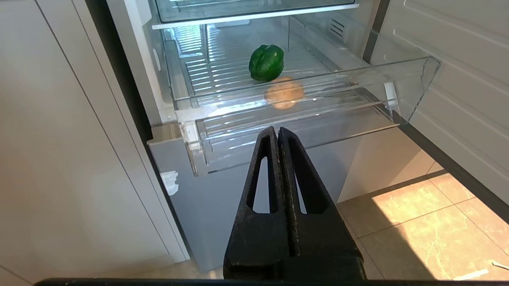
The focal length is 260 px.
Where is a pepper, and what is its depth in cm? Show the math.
Location: (267, 62)
Endpoints: (249, 63), (283, 63)
Size in the image = 283 − 249 = 34 px
Actual size ≈ 8.2 cm
Depth = focal length × actual size / size in the image = 260 × 8.2 / 34 = 62.7 cm
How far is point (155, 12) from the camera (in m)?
0.478
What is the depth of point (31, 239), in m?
0.753
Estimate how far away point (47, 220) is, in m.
0.723
